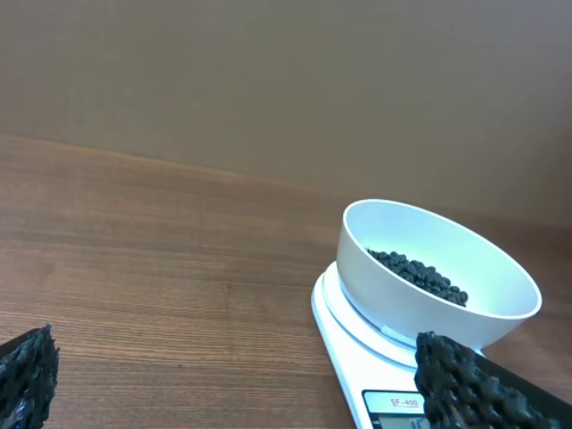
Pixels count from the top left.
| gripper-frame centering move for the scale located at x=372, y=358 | 10.3 cm to the right; 16.9 cm down |
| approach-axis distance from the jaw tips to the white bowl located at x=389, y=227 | 29.2 cm |
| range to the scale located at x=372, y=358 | 31.2 cm |
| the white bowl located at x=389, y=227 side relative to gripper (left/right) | Right |
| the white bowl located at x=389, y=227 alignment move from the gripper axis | 15.2 cm to the right; 11.9 cm down |
